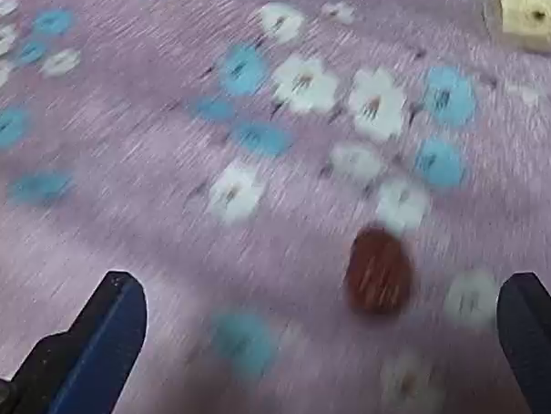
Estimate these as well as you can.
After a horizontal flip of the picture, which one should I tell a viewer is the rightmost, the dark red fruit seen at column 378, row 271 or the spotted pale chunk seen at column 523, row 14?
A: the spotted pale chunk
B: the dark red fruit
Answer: B
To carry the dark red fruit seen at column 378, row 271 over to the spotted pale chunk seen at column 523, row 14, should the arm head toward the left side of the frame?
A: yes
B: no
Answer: B
